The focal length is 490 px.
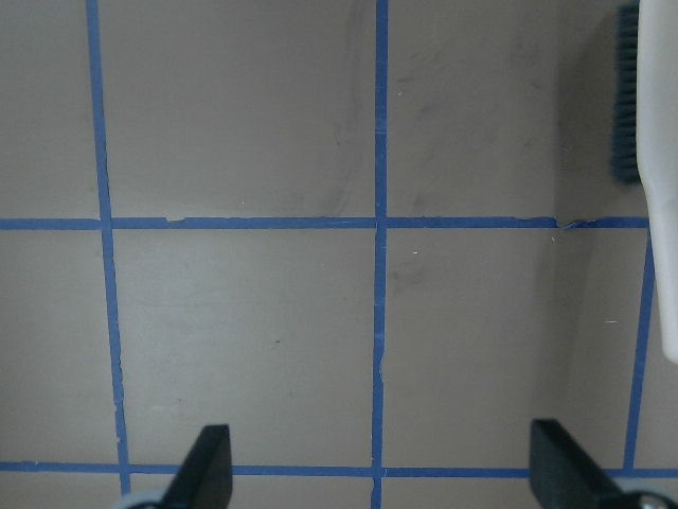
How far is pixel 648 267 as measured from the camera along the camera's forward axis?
1.418 feet

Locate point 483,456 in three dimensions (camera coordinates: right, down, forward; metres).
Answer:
(0.132, 0.195, 0.465)

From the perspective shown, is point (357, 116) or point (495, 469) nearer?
point (357, 116)

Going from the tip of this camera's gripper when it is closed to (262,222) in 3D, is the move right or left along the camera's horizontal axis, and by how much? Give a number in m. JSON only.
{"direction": "left", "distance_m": 0.085}

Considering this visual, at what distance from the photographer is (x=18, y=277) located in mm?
449

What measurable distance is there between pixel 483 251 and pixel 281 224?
0.181 meters

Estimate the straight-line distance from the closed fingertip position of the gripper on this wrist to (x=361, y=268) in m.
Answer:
0.283

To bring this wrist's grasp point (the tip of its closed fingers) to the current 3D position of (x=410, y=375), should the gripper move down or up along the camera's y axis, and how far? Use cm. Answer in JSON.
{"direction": "down", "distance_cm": 5.6}

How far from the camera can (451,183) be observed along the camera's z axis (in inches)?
16.73

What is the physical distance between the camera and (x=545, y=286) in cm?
43.7

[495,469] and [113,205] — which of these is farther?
[495,469]

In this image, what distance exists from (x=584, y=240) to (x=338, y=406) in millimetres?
269

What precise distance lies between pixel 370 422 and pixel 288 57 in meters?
0.336

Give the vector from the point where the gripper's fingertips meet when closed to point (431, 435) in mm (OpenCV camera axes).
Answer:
(71, 114, 304)

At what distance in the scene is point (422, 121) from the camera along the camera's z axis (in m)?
0.417

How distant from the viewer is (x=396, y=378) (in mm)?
455

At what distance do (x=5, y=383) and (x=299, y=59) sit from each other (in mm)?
409

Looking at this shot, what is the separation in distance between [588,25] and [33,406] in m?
0.606

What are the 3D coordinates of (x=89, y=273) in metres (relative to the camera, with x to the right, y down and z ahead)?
(-0.233, 0.020, 0.446)

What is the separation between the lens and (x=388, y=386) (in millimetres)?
457

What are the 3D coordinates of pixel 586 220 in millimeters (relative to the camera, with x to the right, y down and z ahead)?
(210, -27, 427)

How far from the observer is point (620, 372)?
0.448 meters

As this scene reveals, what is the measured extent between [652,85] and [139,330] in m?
0.470

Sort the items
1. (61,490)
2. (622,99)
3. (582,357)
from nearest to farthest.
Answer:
(622,99) → (582,357) → (61,490)

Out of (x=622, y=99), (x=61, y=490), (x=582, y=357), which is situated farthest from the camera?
(x=61, y=490)

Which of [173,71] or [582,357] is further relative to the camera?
[582,357]

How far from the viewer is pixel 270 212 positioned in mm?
433
